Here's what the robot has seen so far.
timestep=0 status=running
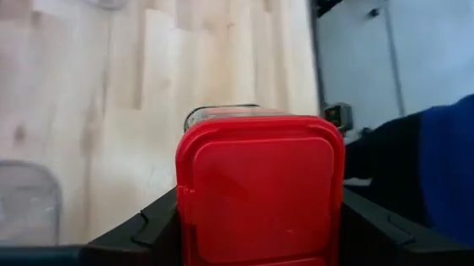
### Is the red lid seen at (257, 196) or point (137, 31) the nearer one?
red lid seen at (257, 196)

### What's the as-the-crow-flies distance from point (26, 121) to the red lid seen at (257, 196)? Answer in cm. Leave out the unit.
32.9

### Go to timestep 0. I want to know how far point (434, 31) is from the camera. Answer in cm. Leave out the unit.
232.4

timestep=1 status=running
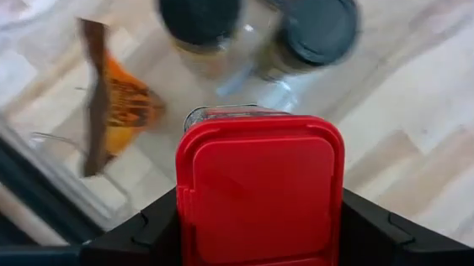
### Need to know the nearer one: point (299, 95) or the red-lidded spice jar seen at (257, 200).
red-lidded spice jar seen at (257, 200)

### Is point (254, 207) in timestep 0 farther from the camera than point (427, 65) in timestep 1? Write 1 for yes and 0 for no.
0

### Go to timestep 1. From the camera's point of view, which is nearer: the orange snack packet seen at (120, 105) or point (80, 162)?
orange snack packet seen at (120, 105)

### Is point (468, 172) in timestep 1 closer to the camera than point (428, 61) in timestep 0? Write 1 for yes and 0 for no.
1

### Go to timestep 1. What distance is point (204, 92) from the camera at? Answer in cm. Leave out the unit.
25.2

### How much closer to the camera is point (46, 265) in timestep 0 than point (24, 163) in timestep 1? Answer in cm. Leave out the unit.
21.1

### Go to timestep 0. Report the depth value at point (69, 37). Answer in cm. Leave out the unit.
33.7

